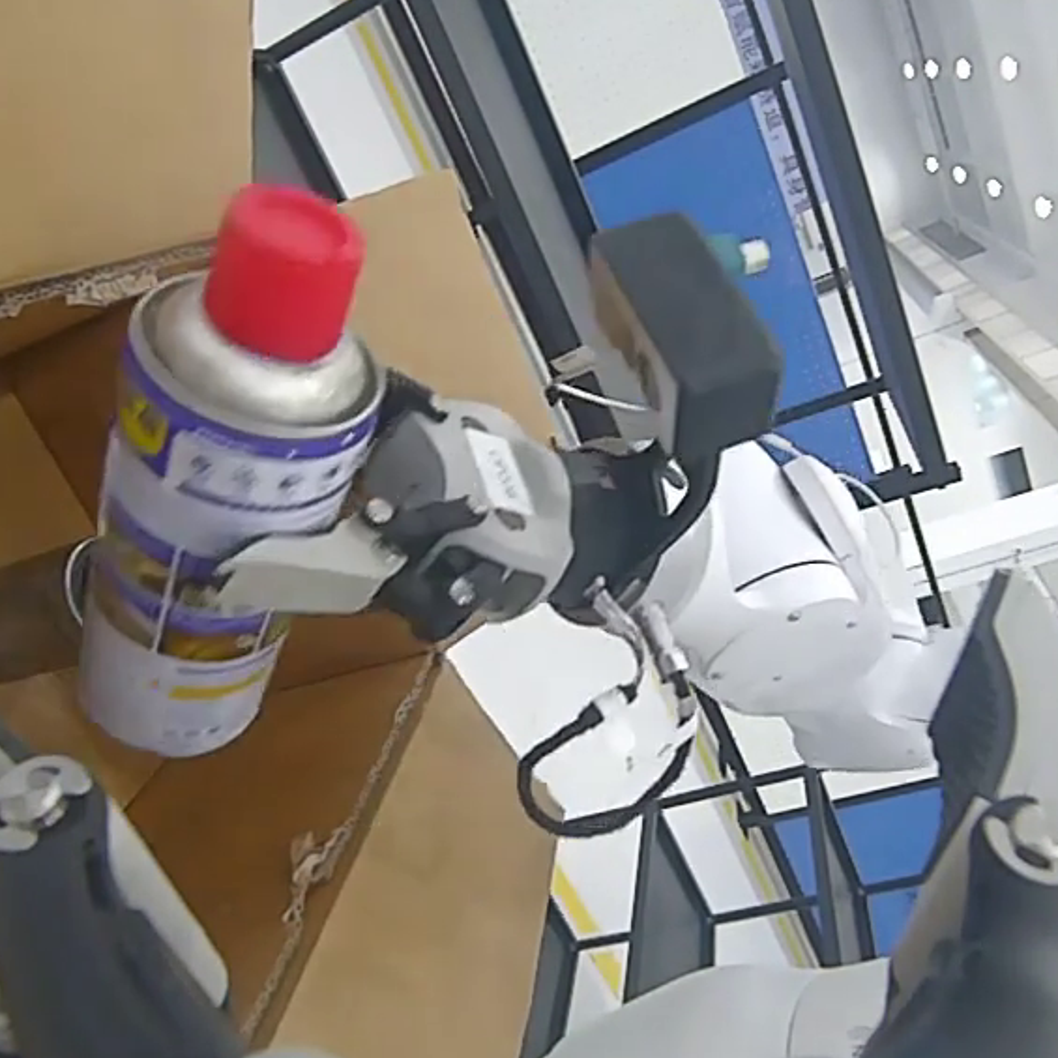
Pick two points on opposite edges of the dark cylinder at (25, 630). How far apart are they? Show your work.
Physical span ≈ 5.0 cm
Opposite edges: (11, 563), (35, 677)
Span in the image = √((35 − 11)² + (677 − 563)²) = 116 px
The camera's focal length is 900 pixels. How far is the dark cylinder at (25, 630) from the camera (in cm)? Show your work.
Distance from the camera = focal length × physical span / span in the image = 900 × 5.0 / 116 = 38.8 cm
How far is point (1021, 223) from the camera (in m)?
6.214
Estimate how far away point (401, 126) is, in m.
2.862
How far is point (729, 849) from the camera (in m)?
3.688
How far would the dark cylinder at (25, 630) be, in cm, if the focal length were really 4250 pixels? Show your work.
Distance from the camera = focal length × physical span / span in the image = 4250 × 5.0 / 116 = 183.2 cm
